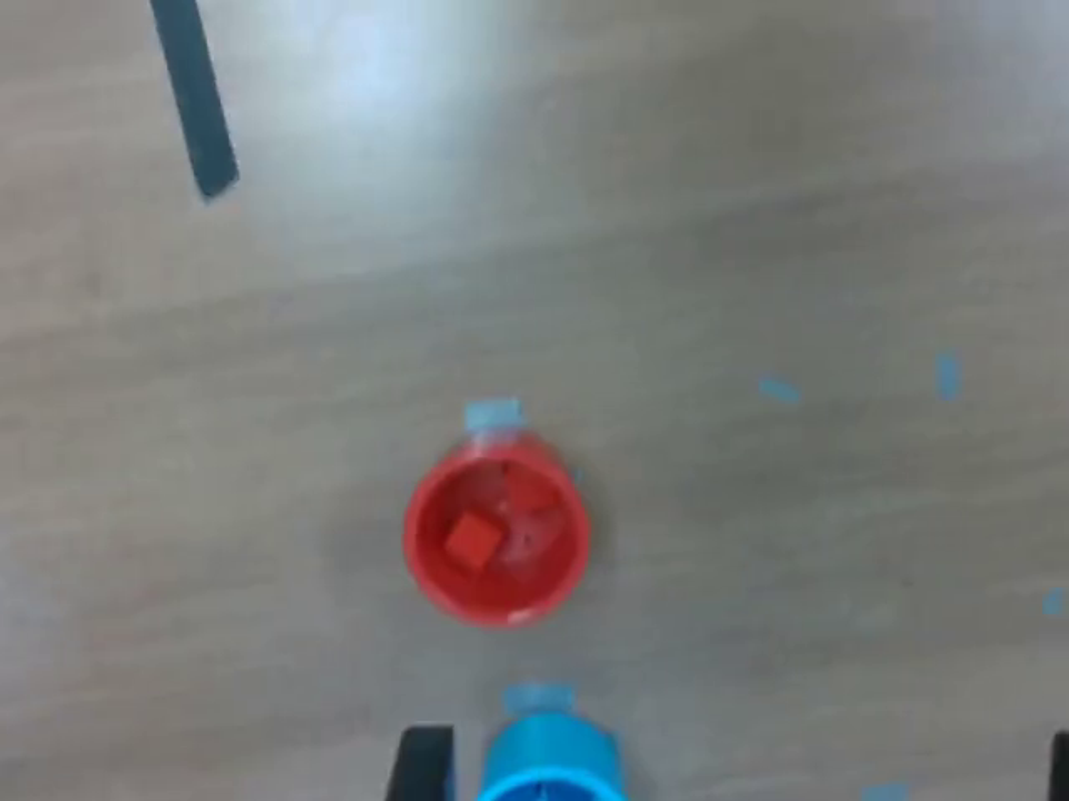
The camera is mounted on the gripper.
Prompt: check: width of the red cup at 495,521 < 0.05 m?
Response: no

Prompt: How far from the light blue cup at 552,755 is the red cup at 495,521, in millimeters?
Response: 132

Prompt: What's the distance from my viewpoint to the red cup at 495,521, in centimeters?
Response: 58.5

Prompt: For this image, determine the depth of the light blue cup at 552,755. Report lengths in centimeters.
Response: 56.8

